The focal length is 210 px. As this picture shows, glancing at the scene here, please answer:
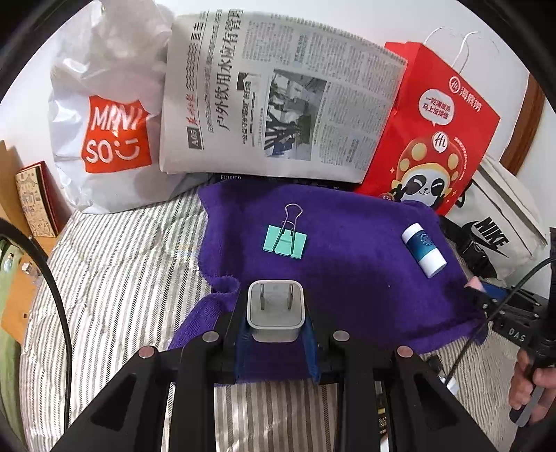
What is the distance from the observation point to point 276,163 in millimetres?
225

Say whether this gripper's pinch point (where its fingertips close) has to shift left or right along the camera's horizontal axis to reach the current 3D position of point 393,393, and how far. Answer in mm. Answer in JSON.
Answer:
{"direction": "right", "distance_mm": 41}

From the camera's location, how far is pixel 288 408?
133 millimetres

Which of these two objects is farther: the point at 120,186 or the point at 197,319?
the point at 120,186

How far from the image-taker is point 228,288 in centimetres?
15.2

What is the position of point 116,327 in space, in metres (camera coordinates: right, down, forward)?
(-0.146, 0.079, 0.146)

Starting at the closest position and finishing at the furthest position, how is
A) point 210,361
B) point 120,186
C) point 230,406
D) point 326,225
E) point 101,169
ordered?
point 210,361 < point 230,406 < point 101,169 < point 120,186 < point 326,225

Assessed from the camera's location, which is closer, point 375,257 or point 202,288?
point 202,288

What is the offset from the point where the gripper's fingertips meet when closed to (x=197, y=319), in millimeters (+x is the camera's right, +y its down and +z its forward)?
(-54, 19, 5)

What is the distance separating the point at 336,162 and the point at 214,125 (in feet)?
0.53

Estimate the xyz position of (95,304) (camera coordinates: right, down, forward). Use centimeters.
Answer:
(-18.0, 6.3, 15.2)

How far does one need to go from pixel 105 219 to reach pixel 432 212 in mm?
496

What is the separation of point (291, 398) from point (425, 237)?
0.26 meters

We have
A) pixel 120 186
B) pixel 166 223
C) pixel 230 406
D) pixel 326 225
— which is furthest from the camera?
pixel 326 225

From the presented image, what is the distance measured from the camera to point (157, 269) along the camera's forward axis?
19.4 cm

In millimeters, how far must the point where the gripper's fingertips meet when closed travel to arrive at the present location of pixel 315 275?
95

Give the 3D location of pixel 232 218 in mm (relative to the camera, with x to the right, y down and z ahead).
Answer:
(-43, -23, 217)

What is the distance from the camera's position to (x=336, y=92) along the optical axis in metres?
0.19

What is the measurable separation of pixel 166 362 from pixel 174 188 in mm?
234

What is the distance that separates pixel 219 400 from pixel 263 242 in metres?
0.16

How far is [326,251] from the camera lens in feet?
0.79

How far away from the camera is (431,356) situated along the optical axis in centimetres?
16.9

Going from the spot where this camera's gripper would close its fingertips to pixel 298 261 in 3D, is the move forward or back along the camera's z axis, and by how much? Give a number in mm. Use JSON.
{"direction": "forward", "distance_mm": 93}

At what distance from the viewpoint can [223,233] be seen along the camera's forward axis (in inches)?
7.64

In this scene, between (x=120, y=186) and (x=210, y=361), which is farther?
(x=120, y=186)

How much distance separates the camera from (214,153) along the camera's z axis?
164mm

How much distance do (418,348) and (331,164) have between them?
0.24 metres
